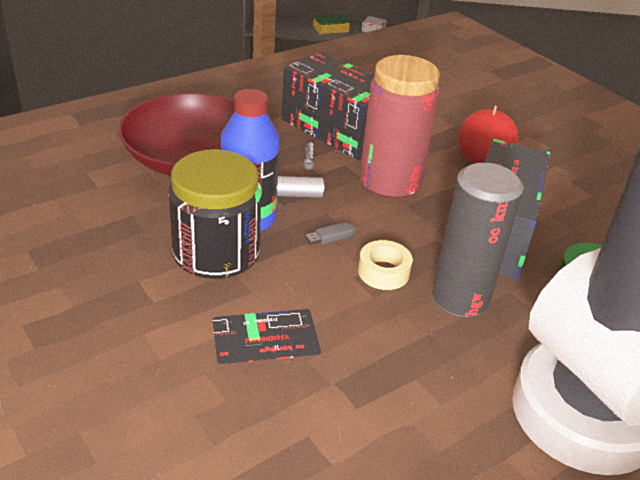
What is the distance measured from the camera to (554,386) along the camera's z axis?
1.874 feet

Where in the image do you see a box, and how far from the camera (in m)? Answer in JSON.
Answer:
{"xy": [328, 101], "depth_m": 0.854}

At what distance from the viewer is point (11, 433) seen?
21.45 inches

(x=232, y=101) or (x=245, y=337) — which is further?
(x=232, y=101)

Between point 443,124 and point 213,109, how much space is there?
0.286m

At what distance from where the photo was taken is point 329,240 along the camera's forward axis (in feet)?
2.421

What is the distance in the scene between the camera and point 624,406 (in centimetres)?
49.6

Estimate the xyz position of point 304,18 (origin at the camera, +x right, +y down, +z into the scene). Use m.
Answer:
(-0.057, -0.813, 2.774)

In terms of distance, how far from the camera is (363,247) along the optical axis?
27.97 inches

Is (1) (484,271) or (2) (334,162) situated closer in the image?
(1) (484,271)

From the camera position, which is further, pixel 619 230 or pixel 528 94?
pixel 528 94

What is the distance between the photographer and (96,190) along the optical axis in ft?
2.567

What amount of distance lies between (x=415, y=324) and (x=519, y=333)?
0.301 ft

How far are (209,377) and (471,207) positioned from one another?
0.248 m

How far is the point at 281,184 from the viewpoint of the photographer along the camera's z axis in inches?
30.86

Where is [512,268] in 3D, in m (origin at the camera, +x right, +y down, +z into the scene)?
(0.182, 0.027, 0.715)

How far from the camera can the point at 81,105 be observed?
36.05 inches

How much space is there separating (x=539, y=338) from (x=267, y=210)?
299 mm
